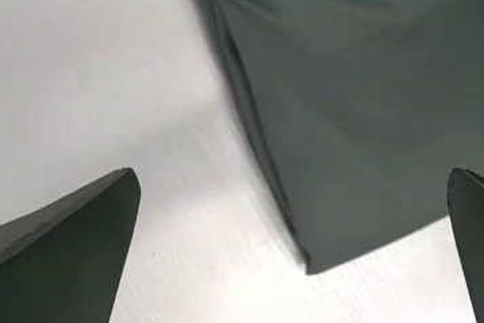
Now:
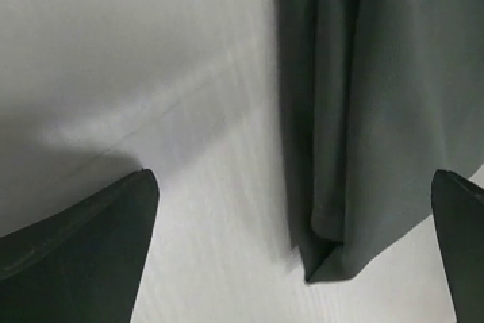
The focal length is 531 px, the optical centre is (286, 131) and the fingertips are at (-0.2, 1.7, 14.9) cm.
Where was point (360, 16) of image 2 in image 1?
[247, 77]
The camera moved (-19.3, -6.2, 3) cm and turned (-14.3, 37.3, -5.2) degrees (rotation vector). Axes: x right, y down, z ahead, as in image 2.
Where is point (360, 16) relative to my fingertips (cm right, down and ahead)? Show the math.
Same point in image 1: (247, 77)
Lens distortion: small
With the camera's turn undone = (247, 77) rotated by (14.3, -37.3, 5.2) degrees = (-191, -139)
Shift in x = -191 - 360 = -551 px
Pixels from centre = -191 - 286 = -477 px
Depth = (focal length * move right - pixels from centre * move ahead) / shift = (531 * (-19.3) - (-477) * 3) / (-551) = (-10248.3 - (-1431)) / (-551) = -8817.3 / (-551) = 16.0 cm
Right of the camera = (x - centre x) * depth / focal length = (360 - 286) * 16.0 / 531 = 2.2 cm
Down from the camera = (y - centre y) * depth / focal length = (16 - 131) * 16.0 / 531 = -3.5 cm
Offset = (right, down, depth) - fingertips = (2.2, -3.5, 16.0) - (-0.2, 1.7, 14.9) = (2.4, -5.2, 1.1) cm
Is that point where the fingertips would close? no
